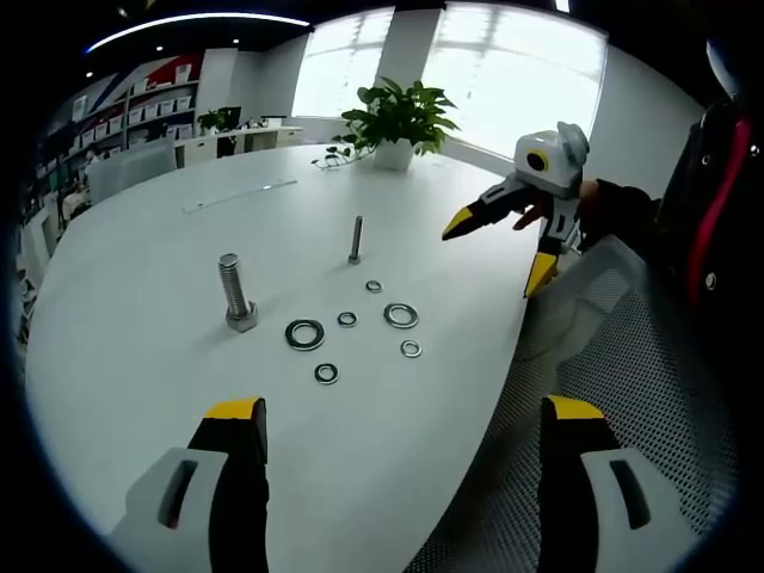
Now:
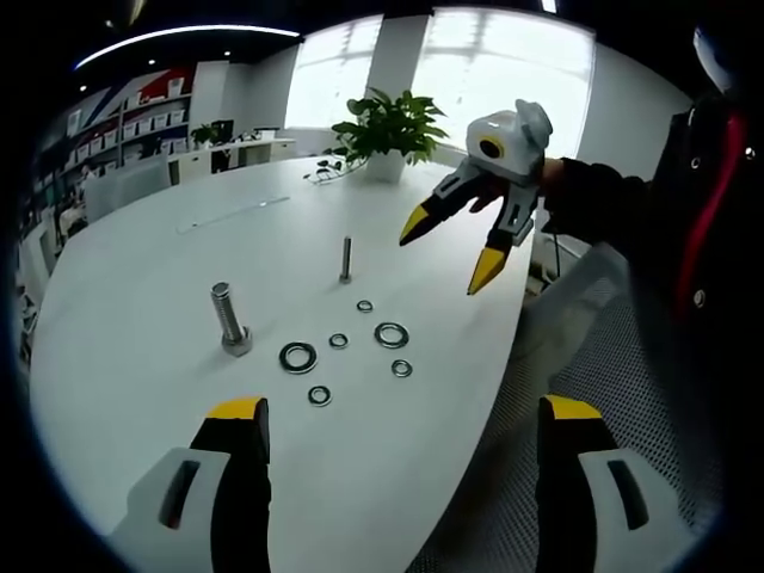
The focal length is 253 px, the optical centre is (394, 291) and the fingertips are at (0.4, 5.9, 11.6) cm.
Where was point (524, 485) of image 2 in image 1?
[531, 474]
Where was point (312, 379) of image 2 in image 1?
[319, 356]
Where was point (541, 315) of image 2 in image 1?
[549, 303]
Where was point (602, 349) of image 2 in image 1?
[612, 336]
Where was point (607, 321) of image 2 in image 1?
[618, 311]
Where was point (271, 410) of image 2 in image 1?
[270, 405]
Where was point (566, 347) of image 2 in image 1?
[575, 335]
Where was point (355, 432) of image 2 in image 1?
[362, 413]
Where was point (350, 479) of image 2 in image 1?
[355, 463]
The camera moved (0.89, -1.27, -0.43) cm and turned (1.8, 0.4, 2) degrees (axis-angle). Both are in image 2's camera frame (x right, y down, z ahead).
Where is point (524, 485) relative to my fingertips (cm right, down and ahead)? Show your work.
Same point in image 1: (531, 474)
Lens distortion: too large to triangulate
Depth by eye ≈ 12.1 cm
Right of the camera ≈ 9.2 cm
Down from the camera ≈ 13.7 cm
From the fingertips = (right, down, depth) - fingertips = (9.2, 13.7, 12.1) - (0.4, 5.9, 11.6) = (8.8, 7.8, 0.5) cm
Between the fingers? no
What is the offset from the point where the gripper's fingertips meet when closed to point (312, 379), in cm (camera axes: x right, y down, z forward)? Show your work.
Same point in image 1: (319, 356)
Lens distortion: too large to triangulate
Depth by eye ≈ 20.0 cm
Right of the camera ≈ -7.1 cm
Down from the camera ≈ 7.5 cm
From the fingertips = (right, down, depth) - fingertips = (-7.1, 7.5, 20.0) - (0.4, 5.9, 11.6) = (-7.5, 1.6, 8.4) cm
Between the fingers? no
